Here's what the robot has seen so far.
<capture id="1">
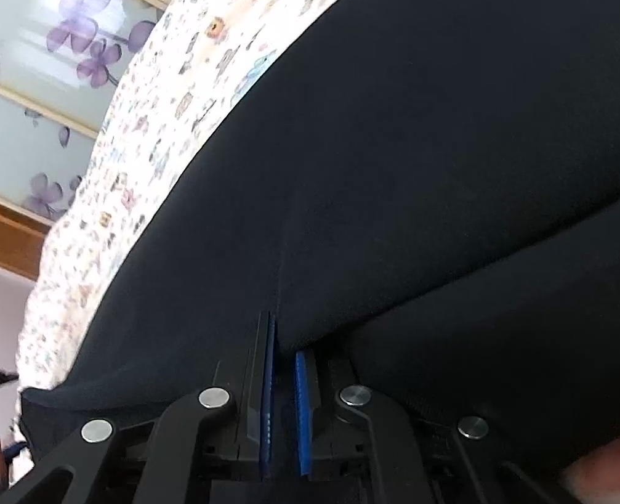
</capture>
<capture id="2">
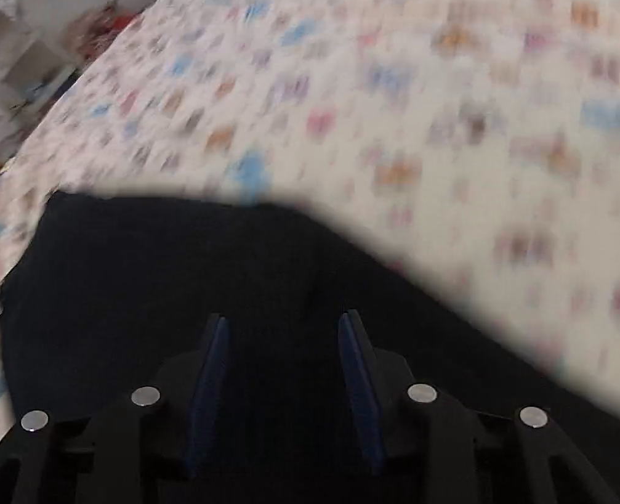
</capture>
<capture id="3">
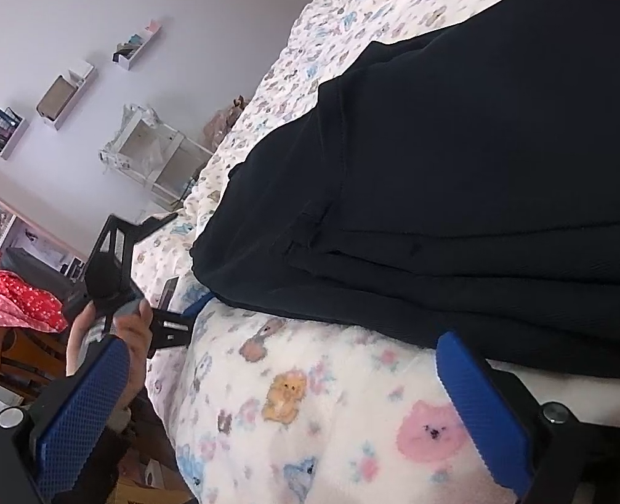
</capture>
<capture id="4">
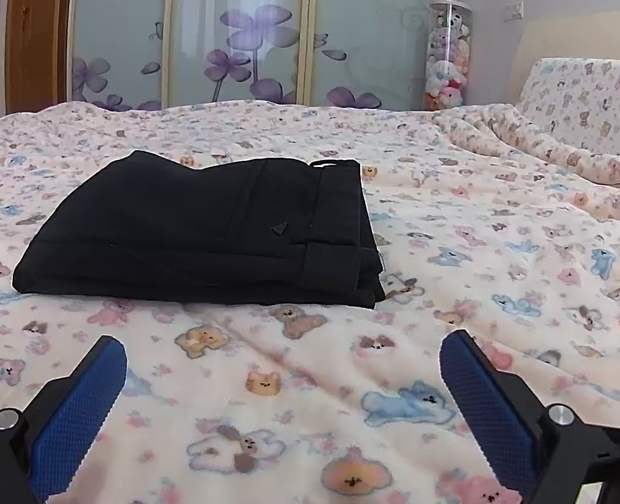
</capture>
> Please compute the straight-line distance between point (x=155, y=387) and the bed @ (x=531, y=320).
Somewhere around 0.267 m.
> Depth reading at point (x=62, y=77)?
That's 1.905 m.
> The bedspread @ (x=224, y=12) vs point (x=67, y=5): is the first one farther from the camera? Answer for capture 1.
Nope.
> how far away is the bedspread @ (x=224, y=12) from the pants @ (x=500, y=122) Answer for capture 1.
roughly 0.326 m
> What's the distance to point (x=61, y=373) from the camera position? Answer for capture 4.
I'd estimate 0.180 m.
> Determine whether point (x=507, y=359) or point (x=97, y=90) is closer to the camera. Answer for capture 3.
Point (x=507, y=359) is closer.
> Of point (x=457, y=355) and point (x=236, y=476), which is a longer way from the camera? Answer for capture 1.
Point (x=457, y=355), by depth.
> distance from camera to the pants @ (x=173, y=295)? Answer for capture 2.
The pants @ (x=173, y=295) sits about 0.212 m away.
